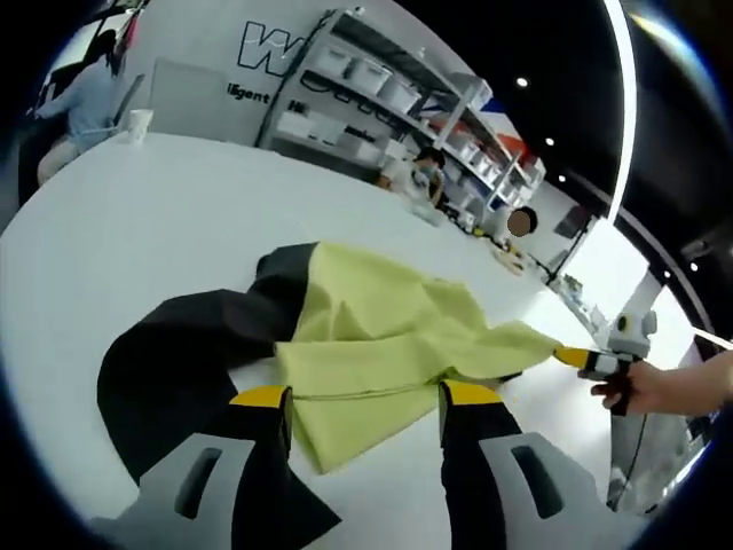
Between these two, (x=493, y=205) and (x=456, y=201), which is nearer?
(x=456, y=201)

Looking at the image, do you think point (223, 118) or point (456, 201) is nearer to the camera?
point (223, 118)

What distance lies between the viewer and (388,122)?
7.700 feet

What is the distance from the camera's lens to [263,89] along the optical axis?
5.034 ft

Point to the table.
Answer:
(138, 218)

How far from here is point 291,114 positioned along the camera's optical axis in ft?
4.62

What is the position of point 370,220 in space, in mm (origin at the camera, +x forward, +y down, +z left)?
(525, -119, 0)

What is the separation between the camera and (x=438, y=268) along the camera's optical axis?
49.0 centimetres

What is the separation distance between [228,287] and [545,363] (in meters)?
0.57

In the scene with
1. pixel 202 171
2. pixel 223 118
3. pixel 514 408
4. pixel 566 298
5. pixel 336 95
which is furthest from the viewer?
pixel 566 298

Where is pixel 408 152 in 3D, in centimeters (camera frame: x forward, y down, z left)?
(215.8, -119.7, -37.0)

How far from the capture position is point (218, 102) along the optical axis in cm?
66.0

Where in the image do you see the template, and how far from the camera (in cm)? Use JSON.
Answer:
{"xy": [183, 367], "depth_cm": 10.6}

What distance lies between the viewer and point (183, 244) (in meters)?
0.20

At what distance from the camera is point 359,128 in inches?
89.08

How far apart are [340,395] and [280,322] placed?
0.223 ft

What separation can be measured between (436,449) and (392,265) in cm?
21.0

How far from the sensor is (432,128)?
227.5 centimetres

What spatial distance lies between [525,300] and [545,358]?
55.8cm
